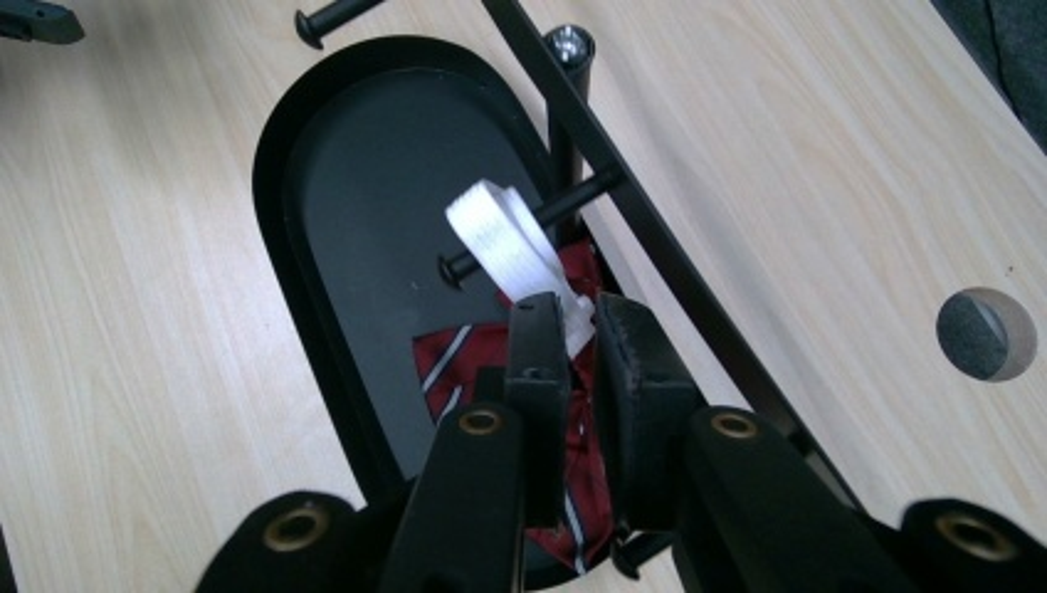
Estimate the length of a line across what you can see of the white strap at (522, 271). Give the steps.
Actual size ~ 1.1 cm
Edges: (502, 288), (552, 248)
Size in pixels = sqrt((552 - 502)**2 + (288 - 248)**2) = 64 px
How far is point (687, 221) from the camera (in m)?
0.301
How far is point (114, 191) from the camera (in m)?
0.323
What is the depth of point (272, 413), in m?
0.293
